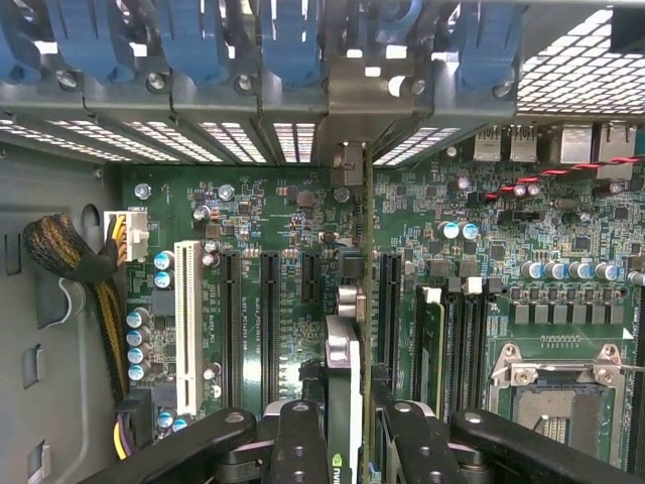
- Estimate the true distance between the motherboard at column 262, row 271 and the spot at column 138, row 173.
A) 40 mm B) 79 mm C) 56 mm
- B) 79 mm
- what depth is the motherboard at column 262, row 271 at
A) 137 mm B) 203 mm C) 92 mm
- B) 203 mm
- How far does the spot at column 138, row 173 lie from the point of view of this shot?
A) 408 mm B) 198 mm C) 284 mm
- B) 198 mm
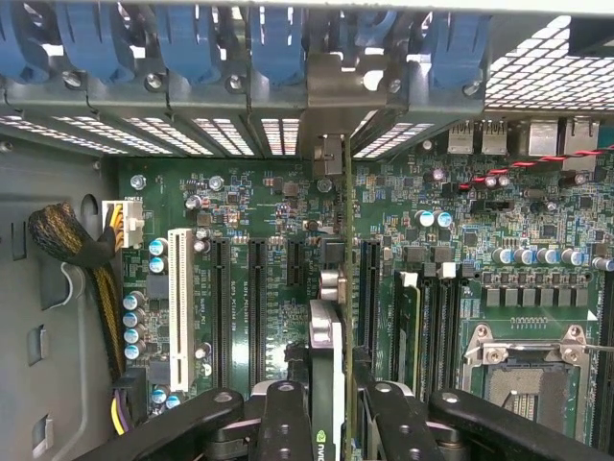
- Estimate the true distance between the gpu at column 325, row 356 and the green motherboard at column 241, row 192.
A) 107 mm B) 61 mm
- A) 107 mm
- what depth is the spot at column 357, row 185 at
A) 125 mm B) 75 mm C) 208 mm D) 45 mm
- C) 208 mm
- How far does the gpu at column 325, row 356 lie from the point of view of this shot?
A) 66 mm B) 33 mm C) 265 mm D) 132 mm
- D) 132 mm
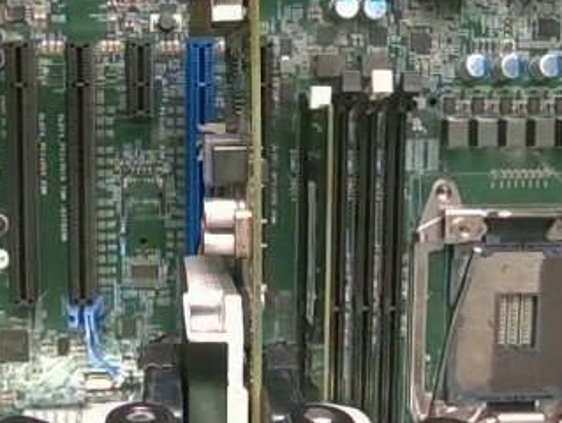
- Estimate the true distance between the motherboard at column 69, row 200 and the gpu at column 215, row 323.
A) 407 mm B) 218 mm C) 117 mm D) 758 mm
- C) 117 mm
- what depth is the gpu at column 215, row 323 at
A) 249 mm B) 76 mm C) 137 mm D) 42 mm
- C) 137 mm
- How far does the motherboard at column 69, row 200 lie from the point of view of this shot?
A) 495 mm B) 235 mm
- B) 235 mm
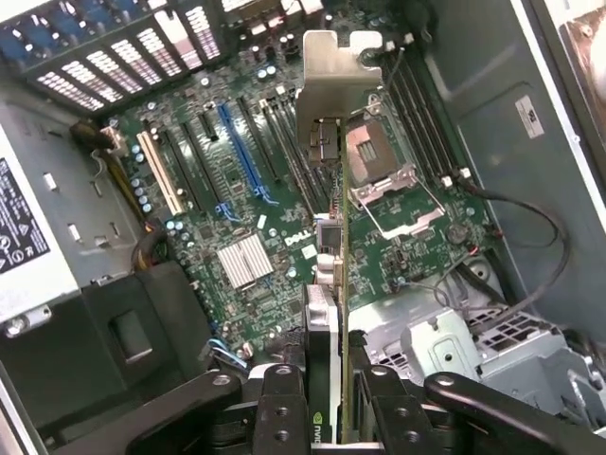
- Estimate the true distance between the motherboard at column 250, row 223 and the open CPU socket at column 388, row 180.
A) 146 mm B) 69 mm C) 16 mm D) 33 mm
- A) 146 mm
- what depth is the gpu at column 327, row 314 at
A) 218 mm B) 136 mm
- B) 136 mm
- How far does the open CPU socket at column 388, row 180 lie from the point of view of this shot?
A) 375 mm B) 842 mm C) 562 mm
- A) 375 mm
